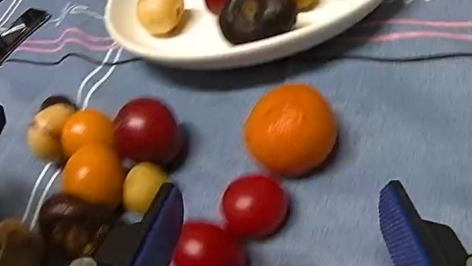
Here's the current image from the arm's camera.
Of the dark brown wrinkled fruit at pixel [258, 9] and the red fruit at pixel [255, 204], nearest the camera position is the red fruit.
The red fruit at pixel [255, 204] is approximately 29 millimetres in width.
